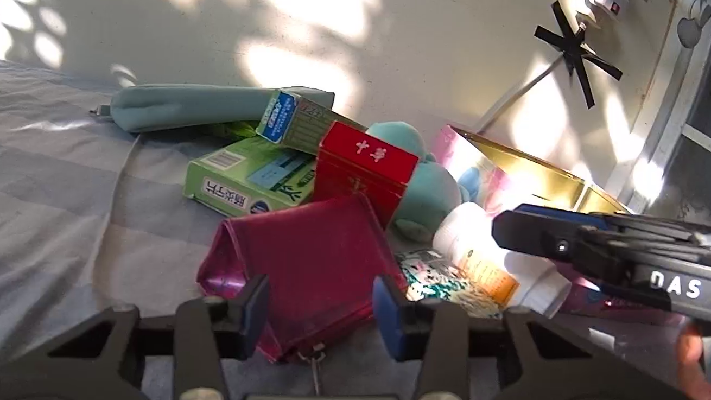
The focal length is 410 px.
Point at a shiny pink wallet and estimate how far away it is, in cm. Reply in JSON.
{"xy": [322, 255], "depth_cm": 19.9}
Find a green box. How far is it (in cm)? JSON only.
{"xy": [298, 122], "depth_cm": 30.7}
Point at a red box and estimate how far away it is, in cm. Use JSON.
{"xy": [355, 162], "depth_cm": 23.1}
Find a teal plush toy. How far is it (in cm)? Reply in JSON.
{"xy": [433, 194], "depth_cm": 31.6}
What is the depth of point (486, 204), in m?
0.366
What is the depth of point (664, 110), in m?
0.566
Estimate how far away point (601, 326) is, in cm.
28.4
